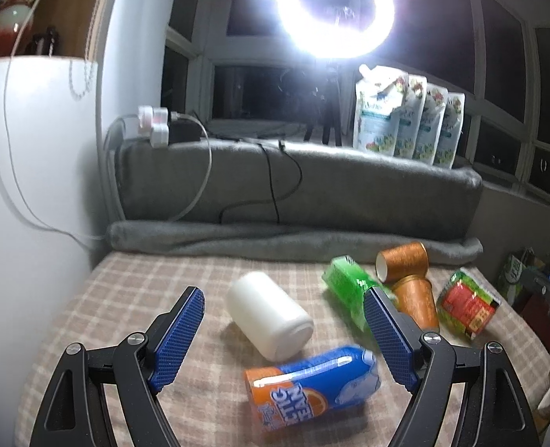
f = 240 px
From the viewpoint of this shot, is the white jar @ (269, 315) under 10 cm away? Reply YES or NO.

NO

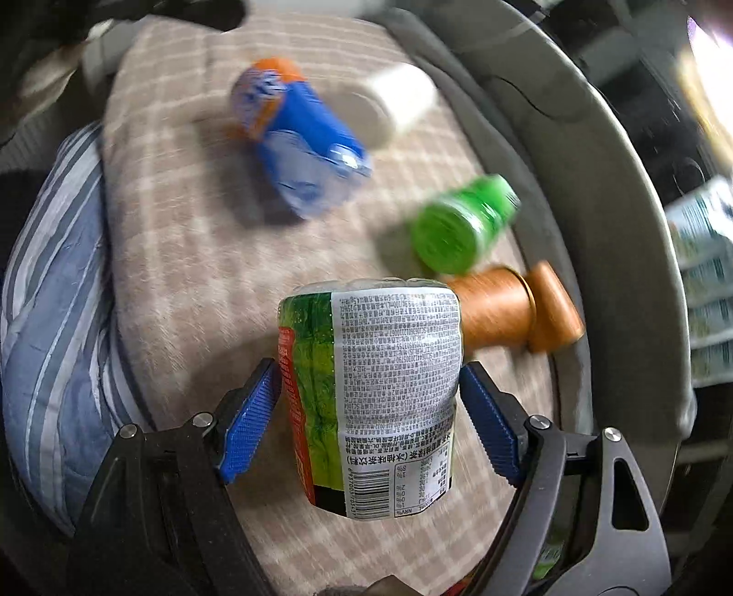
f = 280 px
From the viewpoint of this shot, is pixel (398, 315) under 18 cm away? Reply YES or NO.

YES

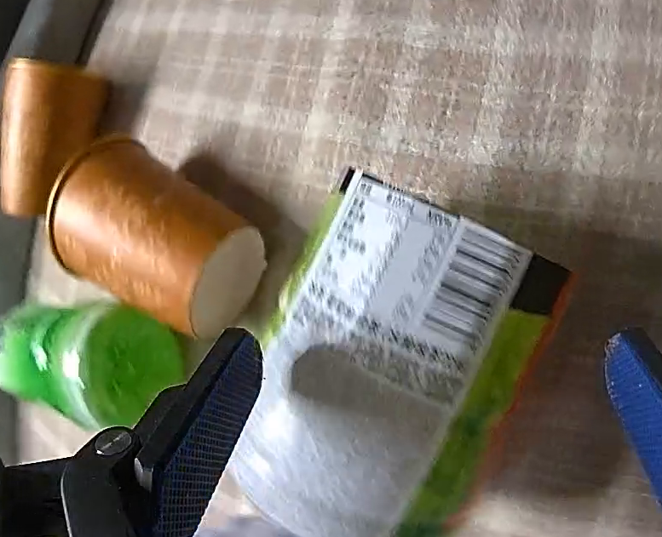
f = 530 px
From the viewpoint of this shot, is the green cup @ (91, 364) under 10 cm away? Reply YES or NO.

NO

